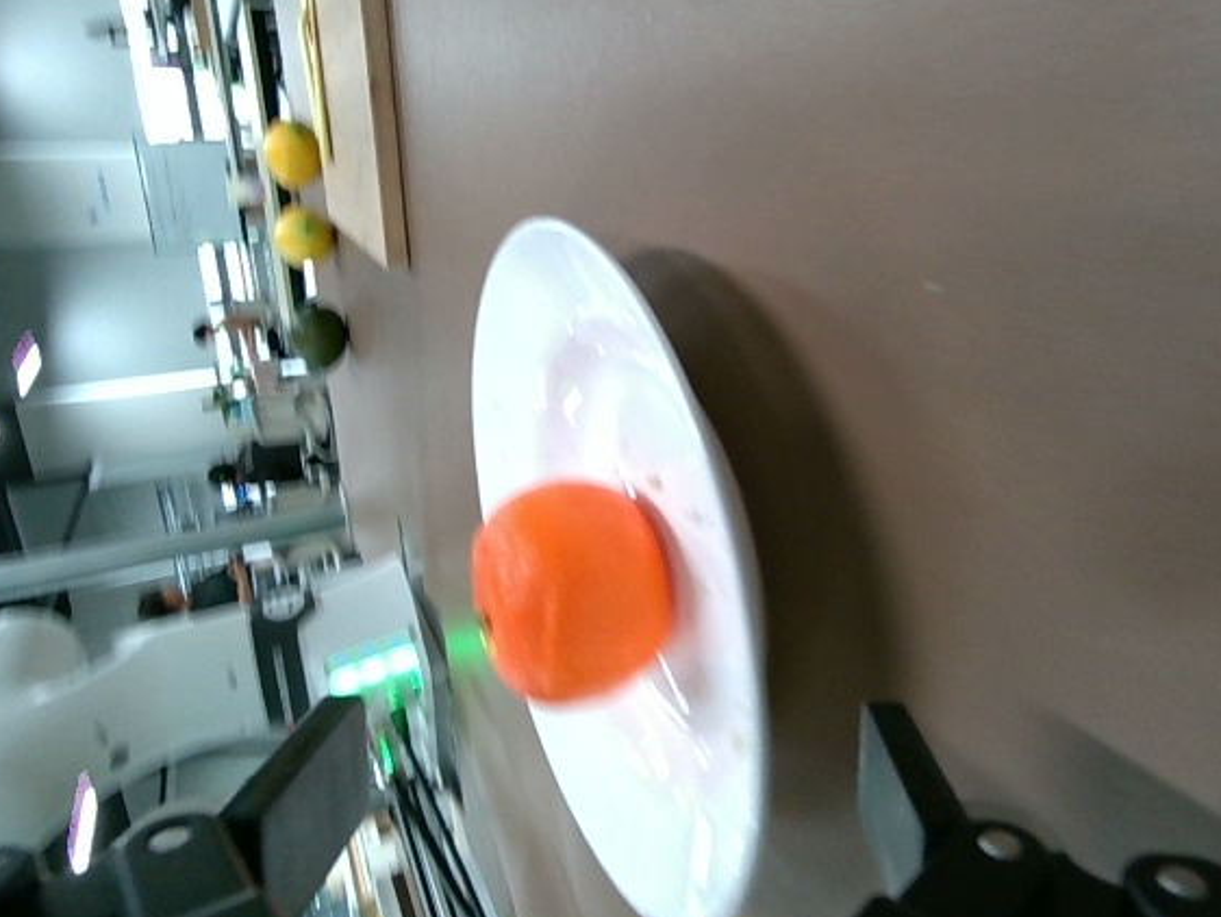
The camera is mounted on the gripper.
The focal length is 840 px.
In reality, the orange @ [574, 592] is 6.0 cm wide.
